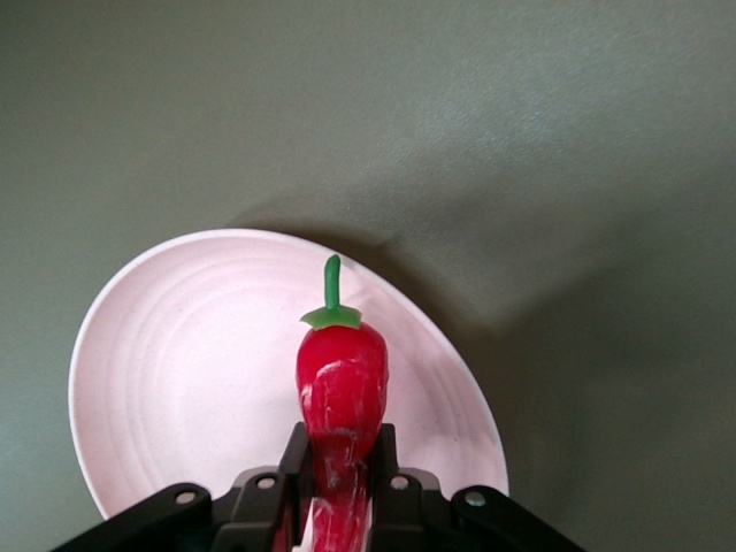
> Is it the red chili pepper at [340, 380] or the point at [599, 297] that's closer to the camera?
the red chili pepper at [340, 380]
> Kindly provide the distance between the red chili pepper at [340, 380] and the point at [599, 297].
9.6 cm
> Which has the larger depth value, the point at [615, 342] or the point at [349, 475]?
the point at [615, 342]
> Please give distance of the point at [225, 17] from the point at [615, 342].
19.1 cm
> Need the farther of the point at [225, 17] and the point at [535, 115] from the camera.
the point at [225, 17]
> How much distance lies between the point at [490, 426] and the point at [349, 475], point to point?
5.3 cm
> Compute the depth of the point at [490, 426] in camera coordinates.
15.4 cm
